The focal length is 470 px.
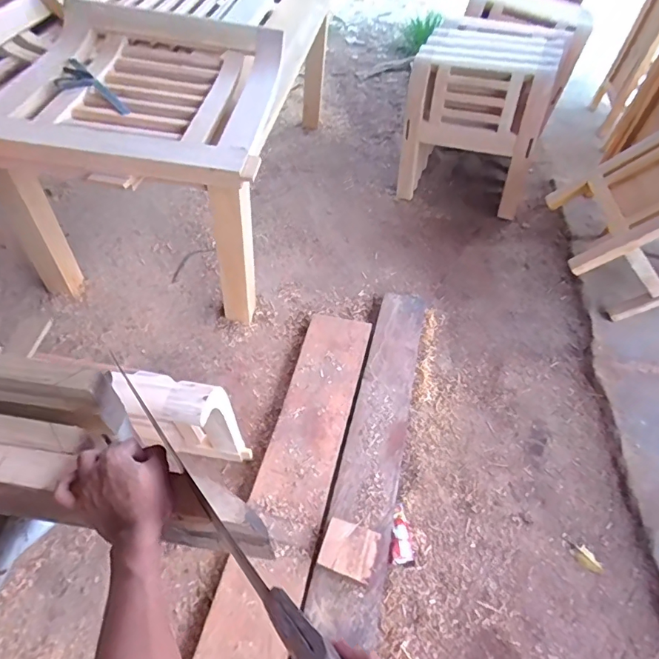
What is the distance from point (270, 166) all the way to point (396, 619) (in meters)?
2.180

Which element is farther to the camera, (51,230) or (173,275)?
(173,275)

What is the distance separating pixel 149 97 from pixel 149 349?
0.836 meters

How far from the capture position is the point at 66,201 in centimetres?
214.4

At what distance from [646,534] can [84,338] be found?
6.190 feet

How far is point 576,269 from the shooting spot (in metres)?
1.604

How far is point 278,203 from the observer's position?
226.8 cm

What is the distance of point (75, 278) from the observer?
1.774 meters

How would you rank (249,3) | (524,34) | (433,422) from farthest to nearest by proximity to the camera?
(524,34) → (249,3) → (433,422)

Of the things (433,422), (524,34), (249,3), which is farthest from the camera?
(524,34)

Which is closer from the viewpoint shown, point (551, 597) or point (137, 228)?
point (551, 597)

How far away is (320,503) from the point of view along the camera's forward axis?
1.340 meters

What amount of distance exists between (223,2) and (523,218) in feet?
5.223

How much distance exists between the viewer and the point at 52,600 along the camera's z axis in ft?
3.914

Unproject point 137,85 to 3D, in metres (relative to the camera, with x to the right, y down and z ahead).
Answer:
(-0.547, -0.695, 1.327)

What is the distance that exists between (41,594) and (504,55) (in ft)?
7.950

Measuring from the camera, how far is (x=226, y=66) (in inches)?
54.28

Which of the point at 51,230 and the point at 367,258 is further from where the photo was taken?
the point at 367,258

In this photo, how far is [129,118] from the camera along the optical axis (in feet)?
3.948

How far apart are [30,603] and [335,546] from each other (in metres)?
0.791

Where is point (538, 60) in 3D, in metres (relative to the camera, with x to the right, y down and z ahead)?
(0.897, -1.154, 1.998)

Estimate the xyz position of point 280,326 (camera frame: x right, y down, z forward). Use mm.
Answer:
(-191, -10, 1811)

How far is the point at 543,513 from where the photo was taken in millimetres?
1390
